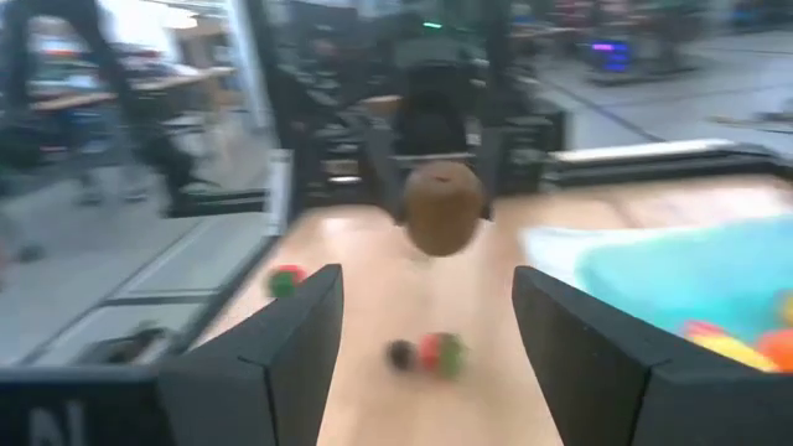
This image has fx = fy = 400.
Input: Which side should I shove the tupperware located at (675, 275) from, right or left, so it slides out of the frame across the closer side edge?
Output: left
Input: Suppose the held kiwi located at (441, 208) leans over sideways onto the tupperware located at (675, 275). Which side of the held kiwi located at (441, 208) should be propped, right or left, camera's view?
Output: right
